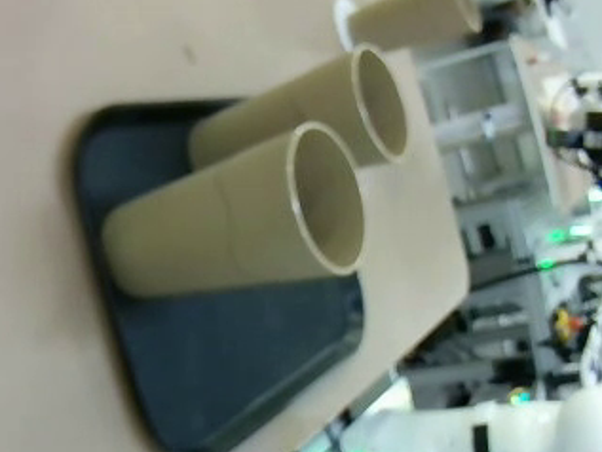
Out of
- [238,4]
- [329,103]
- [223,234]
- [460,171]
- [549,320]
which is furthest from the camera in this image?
[460,171]

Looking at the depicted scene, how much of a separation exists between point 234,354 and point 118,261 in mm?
143

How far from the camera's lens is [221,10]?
626mm

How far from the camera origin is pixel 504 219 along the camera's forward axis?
2.408 meters

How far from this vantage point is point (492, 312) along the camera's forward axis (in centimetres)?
248.1

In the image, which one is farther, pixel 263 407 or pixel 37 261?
pixel 263 407

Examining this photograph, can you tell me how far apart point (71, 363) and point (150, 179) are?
156 mm

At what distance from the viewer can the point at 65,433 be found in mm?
380

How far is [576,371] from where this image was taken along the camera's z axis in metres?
2.128

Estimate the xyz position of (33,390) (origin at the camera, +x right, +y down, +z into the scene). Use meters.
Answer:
(-0.153, 0.094, 0.369)

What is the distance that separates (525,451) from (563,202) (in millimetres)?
1292

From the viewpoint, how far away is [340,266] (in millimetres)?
386

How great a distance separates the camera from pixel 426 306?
892 millimetres

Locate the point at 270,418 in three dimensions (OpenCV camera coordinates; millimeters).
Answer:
(-23, 153, 535)

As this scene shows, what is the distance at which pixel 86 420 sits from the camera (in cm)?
39.6

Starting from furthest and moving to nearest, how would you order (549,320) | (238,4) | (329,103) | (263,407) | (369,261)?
(549,320) → (369,261) → (238,4) → (263,407) → (329,103)

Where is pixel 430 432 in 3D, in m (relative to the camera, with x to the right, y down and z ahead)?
(0.181, 0.280, 0.912)

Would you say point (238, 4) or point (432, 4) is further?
point (432, 4)

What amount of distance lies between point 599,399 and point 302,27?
0.557m

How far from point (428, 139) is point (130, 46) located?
0.638 meters

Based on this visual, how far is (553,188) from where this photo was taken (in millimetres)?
1908

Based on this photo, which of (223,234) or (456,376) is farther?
(456,376)

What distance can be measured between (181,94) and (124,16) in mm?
80
